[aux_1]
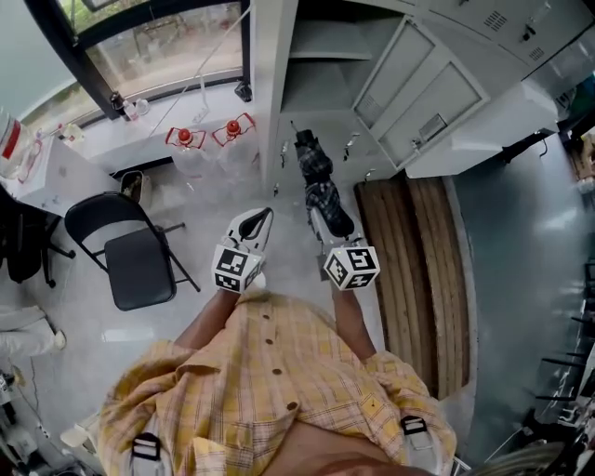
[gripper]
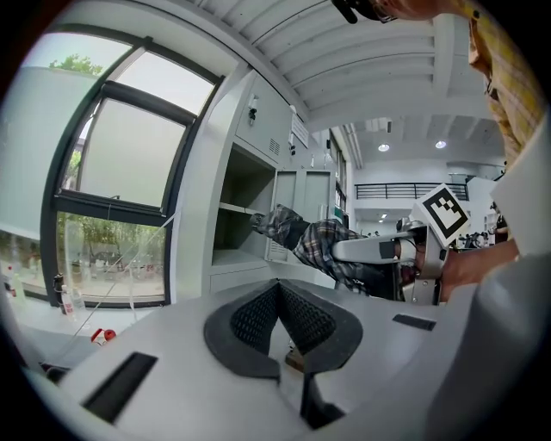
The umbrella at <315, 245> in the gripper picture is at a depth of 0.18 m.
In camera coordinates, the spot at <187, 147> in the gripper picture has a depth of 0.84 m.
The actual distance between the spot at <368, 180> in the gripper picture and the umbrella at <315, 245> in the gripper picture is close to 7.02 m.
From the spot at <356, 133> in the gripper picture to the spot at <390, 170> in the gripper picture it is 2.47 m.
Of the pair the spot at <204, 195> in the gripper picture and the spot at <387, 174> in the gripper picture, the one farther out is the spot at <387, 174> in the gripper picture.
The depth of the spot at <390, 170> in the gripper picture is 4.73 m.
